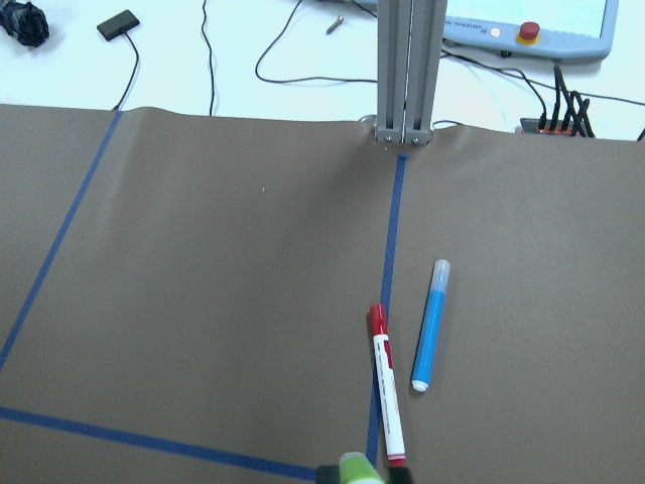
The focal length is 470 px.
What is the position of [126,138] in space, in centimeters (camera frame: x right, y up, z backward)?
(-26.7, 13.9, -63.3)

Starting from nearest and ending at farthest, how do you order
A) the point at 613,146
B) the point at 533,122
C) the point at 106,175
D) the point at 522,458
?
the point at 522,458
the point at 613,146
the point at 106,175
the point at 533,122

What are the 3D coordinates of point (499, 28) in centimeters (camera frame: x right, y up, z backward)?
(28.8, 34.5, -75.6)

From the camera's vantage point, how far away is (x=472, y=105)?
0.734 m

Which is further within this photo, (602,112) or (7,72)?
(7,72)

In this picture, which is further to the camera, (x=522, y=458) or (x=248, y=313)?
(x=248, y=313)

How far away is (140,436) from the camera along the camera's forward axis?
44.9 centimetres

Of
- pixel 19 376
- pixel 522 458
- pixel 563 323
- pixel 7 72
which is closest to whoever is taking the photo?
pixel 522 458

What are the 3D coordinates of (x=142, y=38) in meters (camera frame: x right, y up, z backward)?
(-0.349, 0.391, -0.899)

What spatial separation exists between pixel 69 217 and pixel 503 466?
1.825 ft

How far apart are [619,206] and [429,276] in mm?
226

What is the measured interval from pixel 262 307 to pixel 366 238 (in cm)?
13.8

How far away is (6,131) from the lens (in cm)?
66.7

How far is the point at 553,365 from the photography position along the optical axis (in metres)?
0.439

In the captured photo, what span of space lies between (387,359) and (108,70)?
0.763 metres

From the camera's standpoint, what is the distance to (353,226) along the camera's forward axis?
0.533 m

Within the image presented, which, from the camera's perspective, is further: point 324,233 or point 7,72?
point 7,72

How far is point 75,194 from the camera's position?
1.968ft

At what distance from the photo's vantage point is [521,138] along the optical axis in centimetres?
56.5

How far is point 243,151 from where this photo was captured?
1.974ft

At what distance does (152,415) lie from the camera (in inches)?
17.97

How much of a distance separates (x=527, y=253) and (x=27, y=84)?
919 millimetres

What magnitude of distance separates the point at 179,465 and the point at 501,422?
29.8 cm
